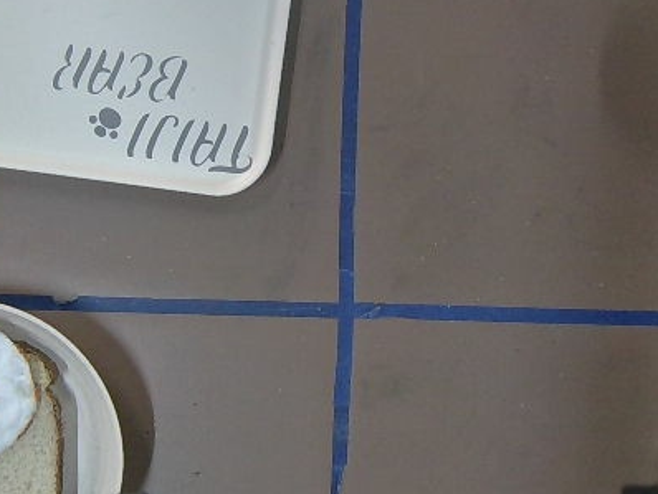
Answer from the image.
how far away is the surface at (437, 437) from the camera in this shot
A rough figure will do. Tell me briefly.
Roughly 51 centimetres.
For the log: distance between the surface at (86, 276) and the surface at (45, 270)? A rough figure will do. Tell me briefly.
About 3 centimetres.
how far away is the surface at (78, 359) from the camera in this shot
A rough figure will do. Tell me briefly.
About 48 centimetres.
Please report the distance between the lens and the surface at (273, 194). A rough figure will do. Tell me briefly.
Roughly 50 centimetres.
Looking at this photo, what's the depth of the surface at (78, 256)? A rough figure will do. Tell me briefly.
50 centimetres from the camera.
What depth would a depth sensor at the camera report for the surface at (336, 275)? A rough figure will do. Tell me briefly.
Somewhere near 50 centimetres.
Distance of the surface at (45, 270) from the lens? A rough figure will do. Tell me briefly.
Roughly 50 centimetres.
